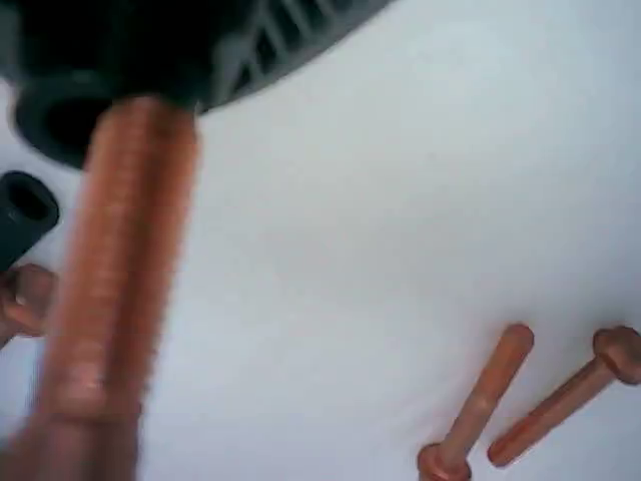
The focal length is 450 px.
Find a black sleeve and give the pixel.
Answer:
[45,120]

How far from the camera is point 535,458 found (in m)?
0.185
